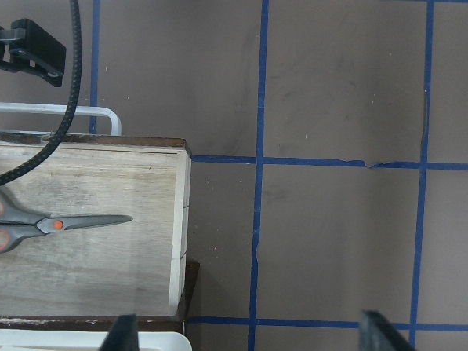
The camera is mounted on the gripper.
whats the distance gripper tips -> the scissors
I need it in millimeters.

350 mm

